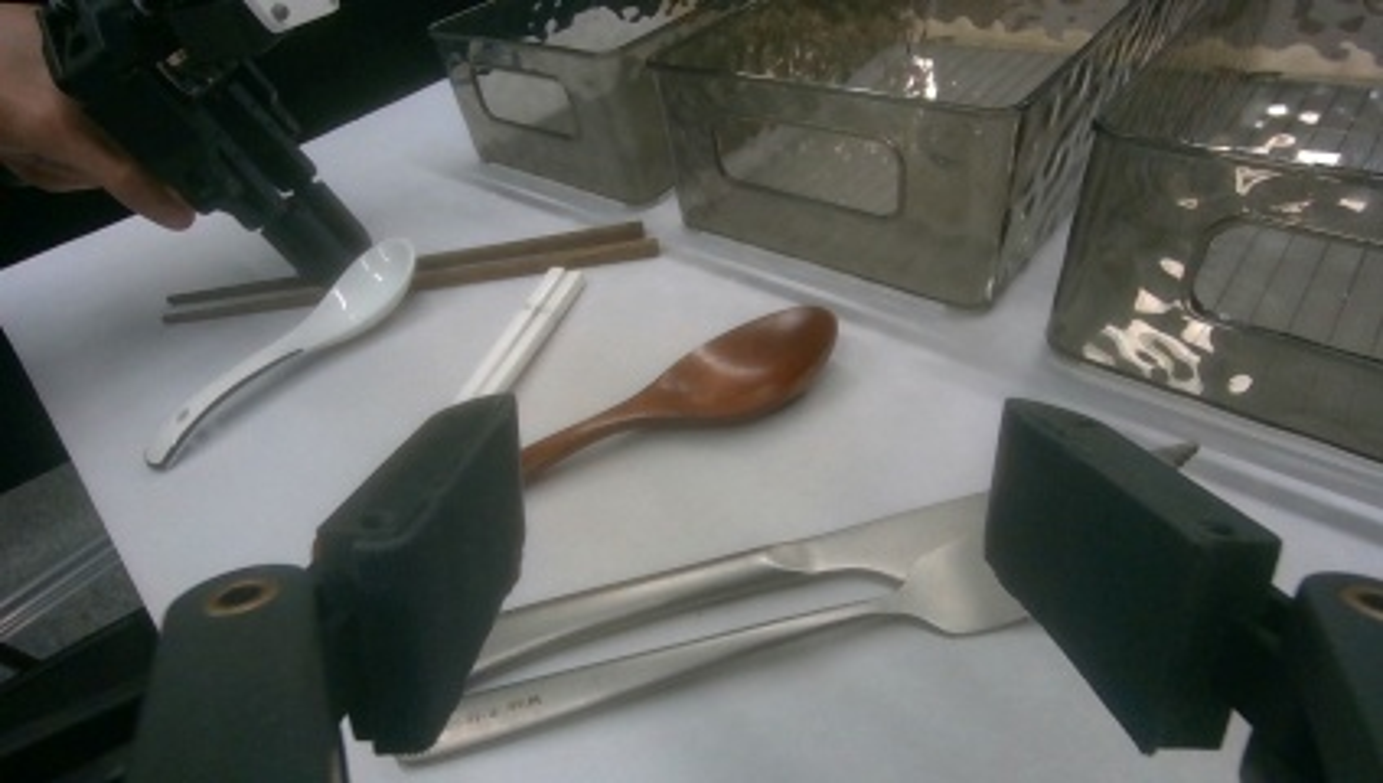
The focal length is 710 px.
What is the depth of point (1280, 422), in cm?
19.5
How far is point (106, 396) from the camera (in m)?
0.31
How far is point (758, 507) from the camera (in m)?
0.21
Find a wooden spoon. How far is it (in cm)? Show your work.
Pixel: (745, 373)
Edges: (543, 439), (834, 342)
Size in the image = sqrt((834 - 543)^2 + (439 - 342)^2) = 307 px
Real size: about 10.0 cm
Depth = focal length * real size / size in the image = 710 * 10.0 / 307 = 23.1 cm
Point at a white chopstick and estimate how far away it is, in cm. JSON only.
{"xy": [530, 327], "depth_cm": 29.3}
